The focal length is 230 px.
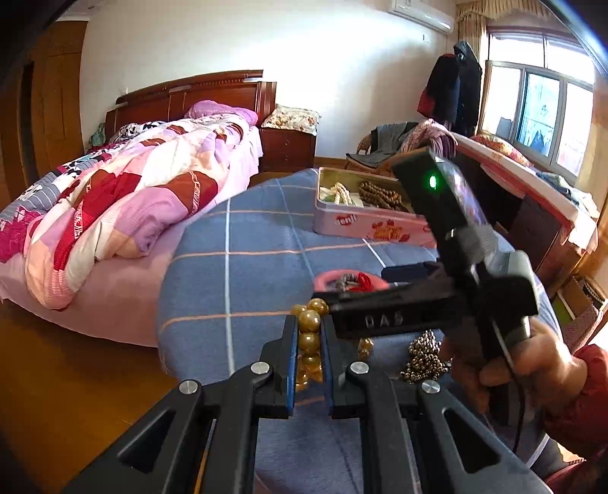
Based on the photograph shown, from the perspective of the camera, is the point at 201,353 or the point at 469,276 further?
the point at 201,353

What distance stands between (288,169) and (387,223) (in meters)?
2.101

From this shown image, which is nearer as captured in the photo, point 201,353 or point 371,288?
point 201,353

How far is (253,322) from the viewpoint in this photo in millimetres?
197

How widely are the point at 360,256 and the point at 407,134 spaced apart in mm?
1445

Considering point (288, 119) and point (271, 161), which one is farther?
point (271, 161)

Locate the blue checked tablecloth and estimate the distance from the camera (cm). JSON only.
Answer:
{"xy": [247, 274], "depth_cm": 24.4}

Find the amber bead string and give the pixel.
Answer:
(310, 331)

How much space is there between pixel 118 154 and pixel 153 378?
95.6cm

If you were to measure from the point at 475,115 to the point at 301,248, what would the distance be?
2.471 metres

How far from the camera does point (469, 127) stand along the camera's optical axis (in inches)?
62.26

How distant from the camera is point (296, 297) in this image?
230 mm

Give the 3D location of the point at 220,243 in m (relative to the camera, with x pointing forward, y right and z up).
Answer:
(0.274, -0.106, 0.023)

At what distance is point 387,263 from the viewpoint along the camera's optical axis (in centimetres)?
28.7

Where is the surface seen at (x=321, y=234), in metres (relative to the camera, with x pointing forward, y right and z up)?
(0.324, 0.021, 0.038)

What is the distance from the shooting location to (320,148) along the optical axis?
244.6 cm

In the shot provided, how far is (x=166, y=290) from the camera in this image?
0.212 metres

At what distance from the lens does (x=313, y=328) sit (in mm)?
112

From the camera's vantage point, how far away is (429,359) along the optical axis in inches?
6.75
